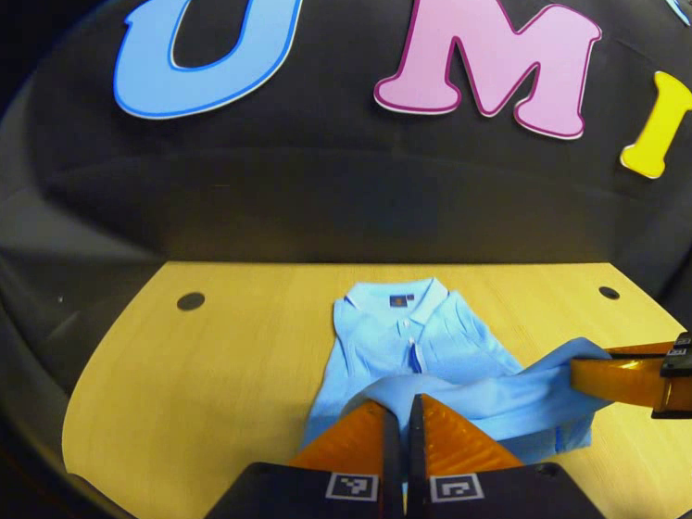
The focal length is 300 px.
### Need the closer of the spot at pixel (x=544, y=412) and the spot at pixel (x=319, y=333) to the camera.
spot at pixel (x=544, y=412)

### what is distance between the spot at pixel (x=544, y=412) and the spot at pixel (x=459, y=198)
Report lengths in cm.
37.6

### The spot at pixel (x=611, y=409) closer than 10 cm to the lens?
No.

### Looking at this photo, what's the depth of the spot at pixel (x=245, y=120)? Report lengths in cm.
34.5

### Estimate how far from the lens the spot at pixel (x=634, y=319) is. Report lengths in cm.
33.4

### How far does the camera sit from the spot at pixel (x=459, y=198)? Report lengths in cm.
43.0

